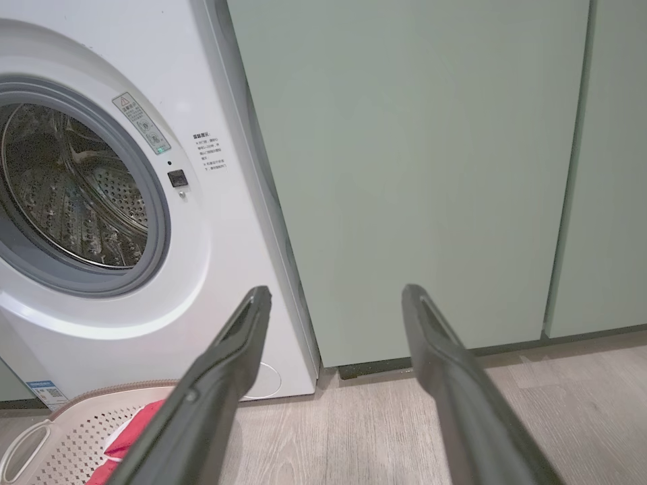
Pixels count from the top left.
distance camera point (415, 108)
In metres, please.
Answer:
0.441 metres.
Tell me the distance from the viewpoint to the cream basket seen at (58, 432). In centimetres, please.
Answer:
58.0 centimetres.
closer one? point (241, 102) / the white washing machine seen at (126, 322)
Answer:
Point (241, 102).
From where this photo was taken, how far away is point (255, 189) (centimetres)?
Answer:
49.0 centimetres.
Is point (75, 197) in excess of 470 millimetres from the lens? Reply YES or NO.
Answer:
YES.
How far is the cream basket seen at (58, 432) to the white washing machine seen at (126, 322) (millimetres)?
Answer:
235 millimetres.
